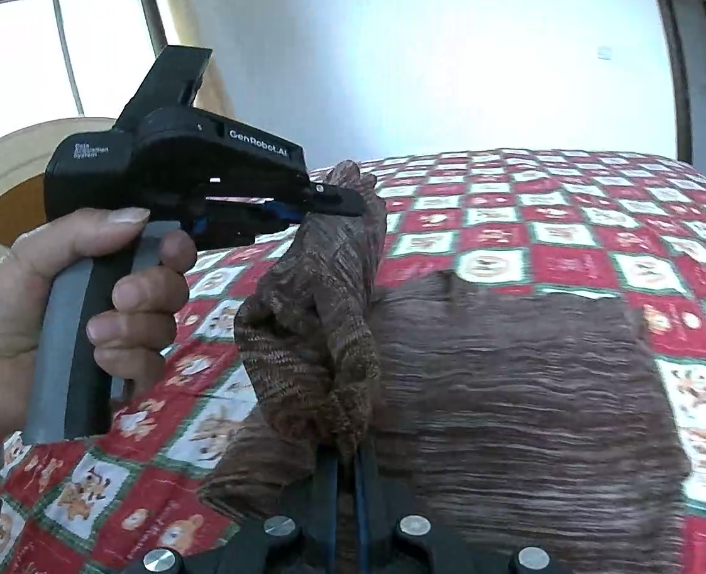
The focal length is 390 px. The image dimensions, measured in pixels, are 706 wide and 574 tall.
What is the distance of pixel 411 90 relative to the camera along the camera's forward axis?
1.890 metres

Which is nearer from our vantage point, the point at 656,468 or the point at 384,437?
the point at 656,468

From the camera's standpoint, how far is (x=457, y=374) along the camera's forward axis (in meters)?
0.264

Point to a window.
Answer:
[41,48]

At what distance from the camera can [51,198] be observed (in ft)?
0.394

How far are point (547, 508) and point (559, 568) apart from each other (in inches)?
5.01

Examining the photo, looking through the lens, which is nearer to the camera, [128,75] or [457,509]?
[457,509]

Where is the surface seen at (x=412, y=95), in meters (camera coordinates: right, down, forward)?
(0.324, -1.049, 1.905)

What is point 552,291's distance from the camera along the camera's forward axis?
341 millimetres

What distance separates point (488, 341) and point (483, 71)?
1.981m

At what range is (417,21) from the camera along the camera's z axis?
66.87 inches

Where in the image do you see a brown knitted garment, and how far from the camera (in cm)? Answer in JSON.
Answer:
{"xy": [525, 394], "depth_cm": 22.8}

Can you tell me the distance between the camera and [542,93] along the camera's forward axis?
5.600 ft

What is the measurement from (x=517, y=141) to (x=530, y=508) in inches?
82.67

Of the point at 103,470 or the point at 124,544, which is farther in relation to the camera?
the point at 103,470

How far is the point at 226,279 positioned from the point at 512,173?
0.676 m

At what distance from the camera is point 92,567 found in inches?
6.29

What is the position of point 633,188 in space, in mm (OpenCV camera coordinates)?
(565, -225, 618)

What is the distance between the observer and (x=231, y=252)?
66.9 cm
